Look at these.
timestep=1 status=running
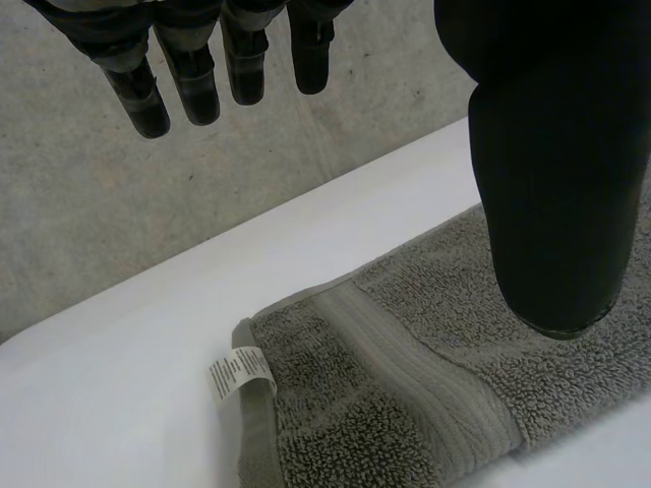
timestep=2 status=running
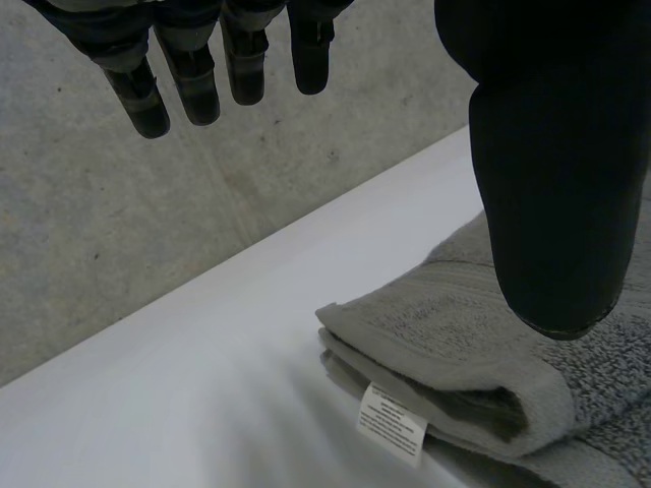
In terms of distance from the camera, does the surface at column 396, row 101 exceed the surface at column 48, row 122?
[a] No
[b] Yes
b
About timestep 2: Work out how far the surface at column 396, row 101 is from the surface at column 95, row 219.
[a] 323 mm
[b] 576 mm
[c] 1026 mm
b
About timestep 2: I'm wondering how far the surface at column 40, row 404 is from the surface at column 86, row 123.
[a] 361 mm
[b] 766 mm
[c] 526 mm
a
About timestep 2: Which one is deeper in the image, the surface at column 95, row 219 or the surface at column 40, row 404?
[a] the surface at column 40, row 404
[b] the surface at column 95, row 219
b
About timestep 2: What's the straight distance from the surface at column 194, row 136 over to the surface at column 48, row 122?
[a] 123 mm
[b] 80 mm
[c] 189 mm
c
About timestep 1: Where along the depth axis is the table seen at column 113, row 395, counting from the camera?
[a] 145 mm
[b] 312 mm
b
